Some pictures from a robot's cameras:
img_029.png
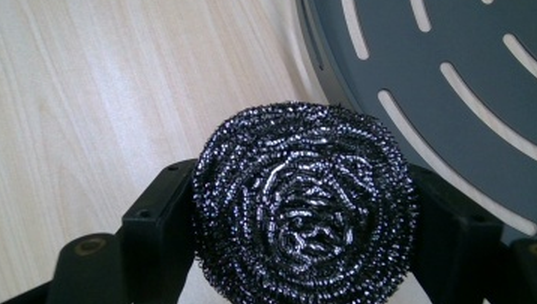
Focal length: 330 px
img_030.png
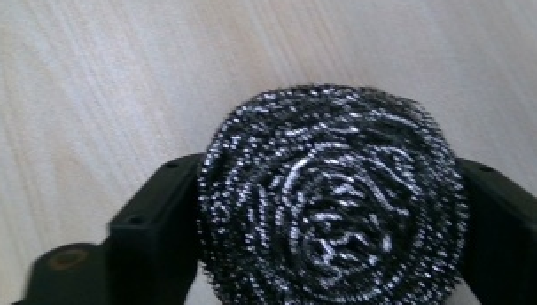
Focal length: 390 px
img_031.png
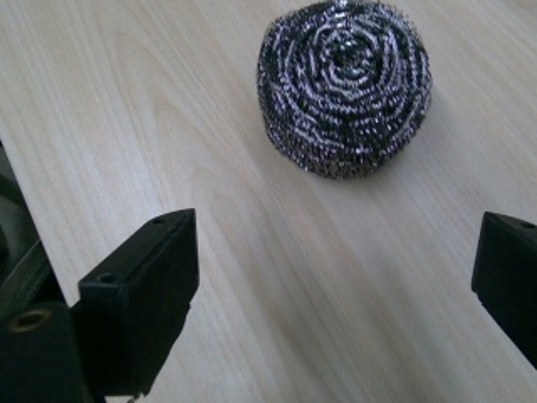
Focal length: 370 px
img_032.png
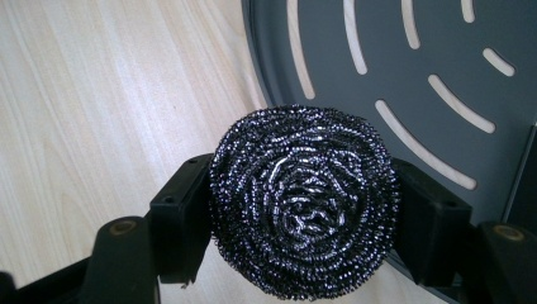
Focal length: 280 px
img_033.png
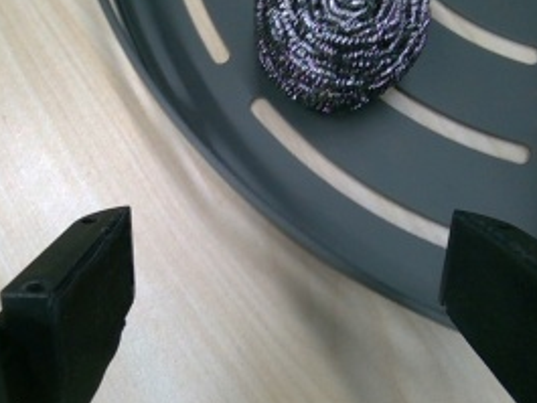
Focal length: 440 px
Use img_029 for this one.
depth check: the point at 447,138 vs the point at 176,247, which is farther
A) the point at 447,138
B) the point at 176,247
A
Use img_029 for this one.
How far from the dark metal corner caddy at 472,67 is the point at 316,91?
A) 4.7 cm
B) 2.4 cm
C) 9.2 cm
C
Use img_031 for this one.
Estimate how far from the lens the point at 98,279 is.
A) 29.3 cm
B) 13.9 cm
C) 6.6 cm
C
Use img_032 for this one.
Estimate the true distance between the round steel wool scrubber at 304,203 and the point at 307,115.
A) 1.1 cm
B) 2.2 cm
B
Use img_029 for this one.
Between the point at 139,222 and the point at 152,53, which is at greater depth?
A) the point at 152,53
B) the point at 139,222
A
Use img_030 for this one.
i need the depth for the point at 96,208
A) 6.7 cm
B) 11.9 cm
B
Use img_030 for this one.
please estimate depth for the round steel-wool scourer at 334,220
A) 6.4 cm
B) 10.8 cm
A
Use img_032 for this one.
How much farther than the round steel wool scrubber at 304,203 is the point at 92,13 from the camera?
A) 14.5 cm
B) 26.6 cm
A
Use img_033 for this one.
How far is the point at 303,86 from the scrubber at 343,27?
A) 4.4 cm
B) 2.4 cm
B
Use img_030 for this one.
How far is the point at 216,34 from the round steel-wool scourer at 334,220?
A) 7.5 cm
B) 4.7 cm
A
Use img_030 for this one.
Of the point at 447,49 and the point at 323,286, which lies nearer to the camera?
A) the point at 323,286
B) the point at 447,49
A
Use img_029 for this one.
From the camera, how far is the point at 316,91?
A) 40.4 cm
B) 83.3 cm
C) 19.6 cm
C
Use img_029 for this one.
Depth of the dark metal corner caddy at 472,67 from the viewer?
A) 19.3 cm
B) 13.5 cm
A
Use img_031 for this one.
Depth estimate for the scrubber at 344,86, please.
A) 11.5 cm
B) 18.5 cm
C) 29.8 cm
A
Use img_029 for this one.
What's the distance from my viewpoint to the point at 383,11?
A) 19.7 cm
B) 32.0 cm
A
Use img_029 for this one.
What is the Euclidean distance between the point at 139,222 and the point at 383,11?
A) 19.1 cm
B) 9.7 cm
A
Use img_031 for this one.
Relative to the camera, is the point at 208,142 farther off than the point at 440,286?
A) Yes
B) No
A
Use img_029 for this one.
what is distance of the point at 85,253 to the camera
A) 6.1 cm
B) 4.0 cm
A
